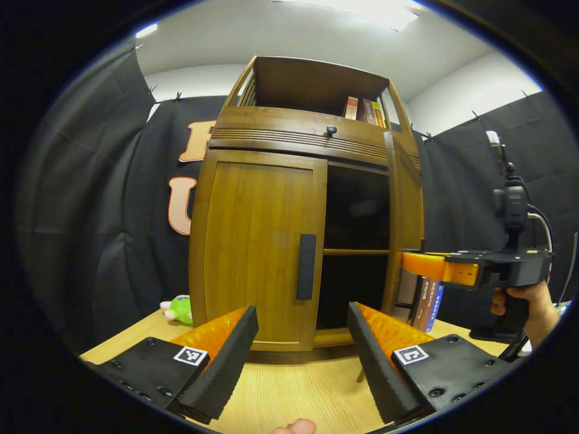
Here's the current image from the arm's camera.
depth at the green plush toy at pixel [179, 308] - 0.51 metres
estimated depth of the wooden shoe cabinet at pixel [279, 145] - 0.40 metres
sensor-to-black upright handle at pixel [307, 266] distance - 0.35 metres
